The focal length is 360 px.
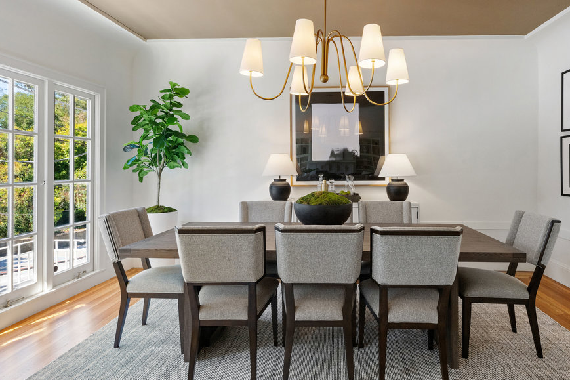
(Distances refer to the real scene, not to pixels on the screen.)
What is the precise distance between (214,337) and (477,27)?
3.81 meters

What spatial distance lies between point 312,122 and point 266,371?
272 cm

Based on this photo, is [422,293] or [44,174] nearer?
[422,293]

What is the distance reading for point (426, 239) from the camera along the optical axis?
179 cm

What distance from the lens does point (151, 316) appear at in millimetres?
3120

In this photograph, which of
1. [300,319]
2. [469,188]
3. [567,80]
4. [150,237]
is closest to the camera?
[300,319]

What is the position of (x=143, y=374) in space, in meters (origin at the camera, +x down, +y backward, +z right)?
(1.05, -2.26, -0.80)

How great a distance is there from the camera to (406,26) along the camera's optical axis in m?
3.57

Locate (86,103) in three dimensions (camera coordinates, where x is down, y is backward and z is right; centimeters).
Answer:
(-90, -391, -201)

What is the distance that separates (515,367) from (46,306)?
363 centimetres

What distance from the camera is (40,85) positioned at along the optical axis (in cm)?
335

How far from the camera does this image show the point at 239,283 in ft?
6.59

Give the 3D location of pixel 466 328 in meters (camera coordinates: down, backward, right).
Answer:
(0.86, -2.23, 1.14)

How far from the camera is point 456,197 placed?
4.03 meters

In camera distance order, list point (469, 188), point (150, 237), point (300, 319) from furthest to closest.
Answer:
1. point (469, 188)
2. point (150, 237)
3. point (300, 319)

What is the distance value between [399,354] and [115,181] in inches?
136

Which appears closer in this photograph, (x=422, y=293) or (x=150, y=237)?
(x=422, y=293)

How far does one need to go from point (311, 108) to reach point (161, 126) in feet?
5.40

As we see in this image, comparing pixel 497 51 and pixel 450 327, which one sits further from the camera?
pixel 497 51

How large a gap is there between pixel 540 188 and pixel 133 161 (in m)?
4.49

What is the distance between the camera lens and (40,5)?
3187 millimetres

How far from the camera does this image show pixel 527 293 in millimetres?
2150

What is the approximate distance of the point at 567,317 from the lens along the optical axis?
9.06ft
